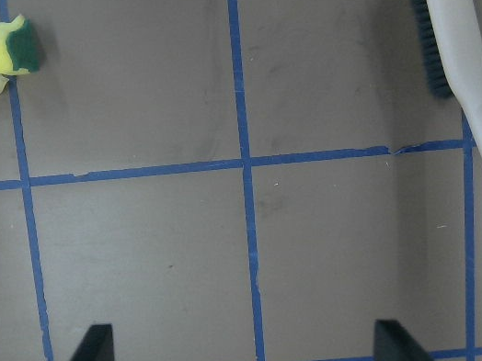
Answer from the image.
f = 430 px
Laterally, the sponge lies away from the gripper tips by 20 centimeters to the left.
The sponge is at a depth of 40 centimeters.
